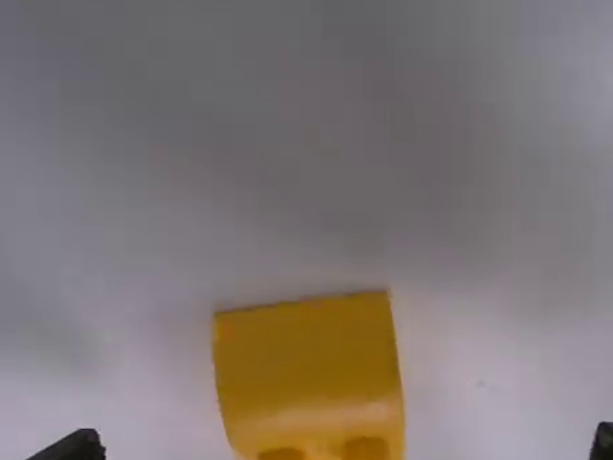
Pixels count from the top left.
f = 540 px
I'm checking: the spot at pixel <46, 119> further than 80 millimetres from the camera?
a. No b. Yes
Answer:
a. No
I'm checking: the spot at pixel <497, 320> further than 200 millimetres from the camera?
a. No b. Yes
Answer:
a. No
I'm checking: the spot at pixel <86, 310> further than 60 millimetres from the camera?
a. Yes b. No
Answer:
a. Yes
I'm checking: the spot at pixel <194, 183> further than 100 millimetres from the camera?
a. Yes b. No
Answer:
b. No
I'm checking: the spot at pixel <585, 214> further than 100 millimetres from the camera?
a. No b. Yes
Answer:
a. No
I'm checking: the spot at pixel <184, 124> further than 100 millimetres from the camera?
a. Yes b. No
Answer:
b. No
